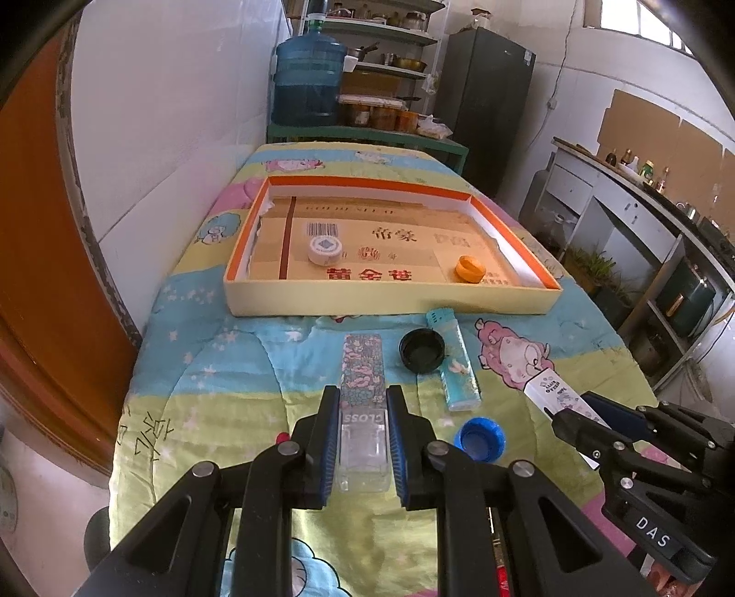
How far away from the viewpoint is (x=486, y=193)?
2.079 m

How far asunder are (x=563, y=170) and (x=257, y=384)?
5.356 feet

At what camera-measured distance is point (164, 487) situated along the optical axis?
0.101 metres

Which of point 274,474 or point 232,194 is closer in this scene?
point 274,474

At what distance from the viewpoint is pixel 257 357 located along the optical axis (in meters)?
0.172

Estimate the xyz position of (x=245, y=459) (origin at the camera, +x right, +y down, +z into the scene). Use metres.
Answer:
(-0.062, 0.073, 0.125)

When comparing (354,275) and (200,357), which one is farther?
(354,275)

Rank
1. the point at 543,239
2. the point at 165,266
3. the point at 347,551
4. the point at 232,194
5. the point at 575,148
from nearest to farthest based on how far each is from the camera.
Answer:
the point at 347,551 < the point at 165,266 < the point at 232,194 < the point at 575,148 < the point at 543,239

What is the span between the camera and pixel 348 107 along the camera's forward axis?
86.5 centimetres

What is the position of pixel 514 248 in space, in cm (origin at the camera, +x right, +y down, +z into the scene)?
(18.1, -8.7, 29.7)

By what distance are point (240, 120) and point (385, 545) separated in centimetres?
67.1

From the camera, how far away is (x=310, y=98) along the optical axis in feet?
2.595

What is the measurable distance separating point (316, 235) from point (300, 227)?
2.3 cm

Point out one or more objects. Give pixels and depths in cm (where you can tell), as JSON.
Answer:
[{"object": "white cap", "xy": [325, 249], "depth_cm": 23.7}, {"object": "blue cap", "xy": [480, 438], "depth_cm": 15.0}, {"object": "black cap", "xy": [422, 351], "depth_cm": 18.2}, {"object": "teal lighter", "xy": [454, 362], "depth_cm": 18.0}, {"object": "floral-patterned lighter", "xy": [362, 374], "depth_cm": 12.6}, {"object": "water jug", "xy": [308, 77]}]

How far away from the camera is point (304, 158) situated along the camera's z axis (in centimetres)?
51.8

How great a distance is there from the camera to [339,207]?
331mm

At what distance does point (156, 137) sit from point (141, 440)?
24.6 centimetres

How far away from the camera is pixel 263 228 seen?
265 mm
